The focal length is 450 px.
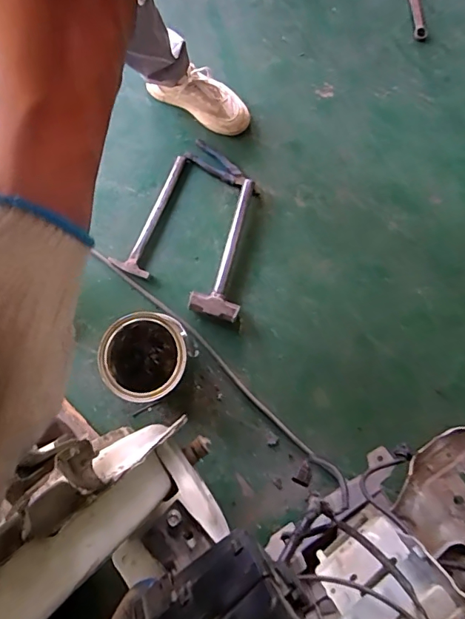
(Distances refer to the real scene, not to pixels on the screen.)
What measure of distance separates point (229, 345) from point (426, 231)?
0.519 m

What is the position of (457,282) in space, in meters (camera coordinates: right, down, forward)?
(0.511, -0.065, 1.033)

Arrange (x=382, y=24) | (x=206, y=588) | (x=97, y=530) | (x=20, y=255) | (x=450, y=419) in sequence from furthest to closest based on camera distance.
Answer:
(x=382, y=24)
(x=450, y=419)
(x=97, y=530)
(x=206, y=588)
(x=20, y=255)

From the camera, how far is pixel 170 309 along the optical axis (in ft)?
3.326

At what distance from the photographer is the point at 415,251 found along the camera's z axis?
102.1cm

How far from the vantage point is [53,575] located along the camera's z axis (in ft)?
1.032

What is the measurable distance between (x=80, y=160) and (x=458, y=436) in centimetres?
70.1

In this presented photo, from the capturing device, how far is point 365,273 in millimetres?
1006

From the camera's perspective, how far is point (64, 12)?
0.656 feet

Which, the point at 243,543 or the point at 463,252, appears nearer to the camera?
the point at 243,543

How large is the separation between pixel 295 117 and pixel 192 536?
0.950 metres

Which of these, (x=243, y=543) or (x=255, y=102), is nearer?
(x=243, y=543)

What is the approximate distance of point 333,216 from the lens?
1.032 metres

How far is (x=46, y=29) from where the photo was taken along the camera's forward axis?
0.652ft

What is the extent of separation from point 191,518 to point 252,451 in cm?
58.7

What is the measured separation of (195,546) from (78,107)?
1.198ft

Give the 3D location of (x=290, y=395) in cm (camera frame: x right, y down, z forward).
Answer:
(12.3, 17.8, 98.7)

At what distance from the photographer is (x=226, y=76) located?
1.109 metres

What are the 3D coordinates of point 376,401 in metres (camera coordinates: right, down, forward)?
(0.301, 0.188, 0.976)

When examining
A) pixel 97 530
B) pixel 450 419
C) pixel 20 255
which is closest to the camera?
pixel 20 255

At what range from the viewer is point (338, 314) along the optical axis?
0.991m

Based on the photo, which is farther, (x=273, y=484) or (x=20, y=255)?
(x=273, y=484)

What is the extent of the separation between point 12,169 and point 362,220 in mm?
947
